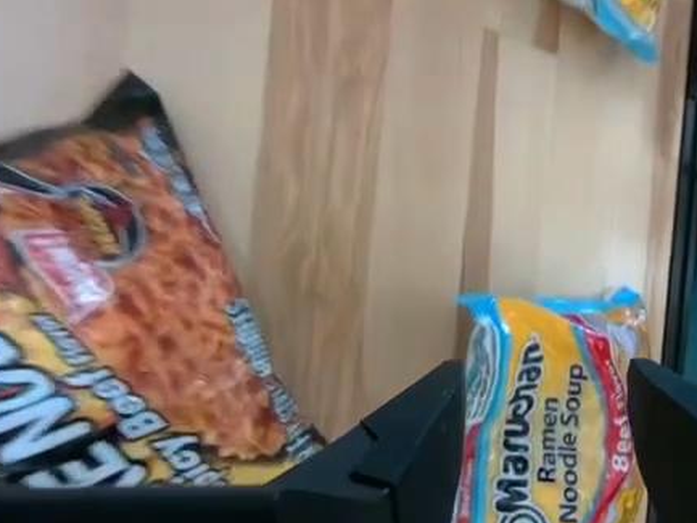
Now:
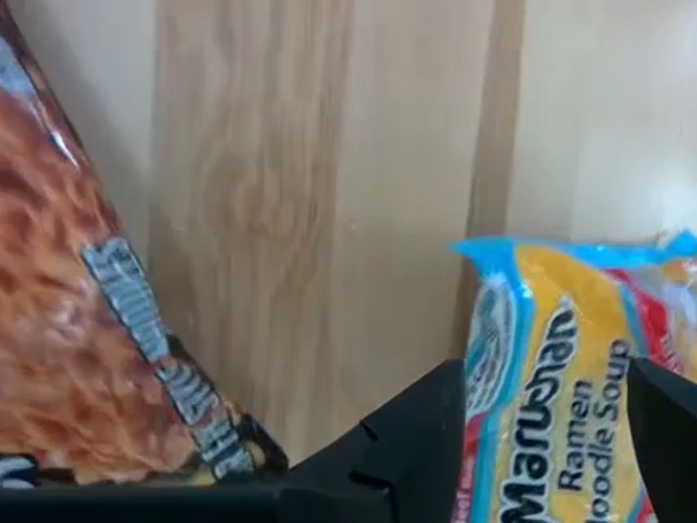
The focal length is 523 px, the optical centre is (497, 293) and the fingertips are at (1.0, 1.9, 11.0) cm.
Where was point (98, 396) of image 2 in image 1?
[234, 400]
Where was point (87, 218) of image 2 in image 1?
[227, 285]
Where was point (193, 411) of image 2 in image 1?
[285, 414]
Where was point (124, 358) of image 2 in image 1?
[248, 375]
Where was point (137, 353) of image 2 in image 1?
[254, 372]
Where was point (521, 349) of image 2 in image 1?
[504, 372]
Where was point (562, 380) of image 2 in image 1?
[536, 397]
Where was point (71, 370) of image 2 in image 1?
[219, 382]
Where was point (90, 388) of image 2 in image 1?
[230, 394]
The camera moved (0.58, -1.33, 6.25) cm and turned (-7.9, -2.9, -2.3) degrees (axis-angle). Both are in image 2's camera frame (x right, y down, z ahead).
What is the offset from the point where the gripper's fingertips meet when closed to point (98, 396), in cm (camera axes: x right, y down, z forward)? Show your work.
Match in image 1: (234, 400)
Lens distortion: small
Corrected for the turn = (234, 400) rotated by (7.9, 2.9, 2.3) degrees = (268, 315)
Disparity in x = 268 - 98 = 170 px
Pixels from centre = 268 - 497 = -229 px
Depth = (focal length × move right - pixels from centre × move ahead) / disparity = (523 × 0.58 - (-229) × 6.25) / 170 = (303.34 - (-1431.25)) / 170 = 1734.59 / 170 = 10.2 cm
Right of the camera = (x - centre x) × depth / focal length = (98 - 497) × 10.2 / 523 = -7.8 cm
Down from the camera = (y - centre y) × depth / focal length = (396 - 293) × 10.2 / 523 = 2.0 cm
Offset = (right, down, depth) - fingertips = (-7.8, 2.0, 10.2) - (1.0, 1.9, 11.0) = (-8.8, 0.1, -0.8) cm
Between the fingers? no
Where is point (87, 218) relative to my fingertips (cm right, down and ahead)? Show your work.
Match in image 1: (227, 285)
Lens distortion: small
Corrected for the turn = (227, 285) rotated by (7.9, 2.9, 2.3) degrees = (258, 203)
Disparity in x = 258 - 87 = 171 px
Pixels from centre = 258 - 497 = -239 px
Depth = (focal length × move right - pixels from centre × move ahead) / disparity = (523 × 0.58 - (-239) × 6.25) / 171 = (303.34 - (-1493.75)) / 171 = 1797.09 / 171 = 10.5 cm
Right of the camera = (x - centre x) × depth / focal length = (87 - 497) × 10.5 / 523 = -8.2 cm
Down from the camera = (y - centre y) × depth / focal length = (218 - 293) × 10.5 / 523 = -1.5 cm
Offset = (right, down, depth) - fingertips = (-8.2, -1.5, 10.5) - (1.0, 1.9, 11.0) = (-9.2, -3.4, -0.5) cm
Between the fingers? no
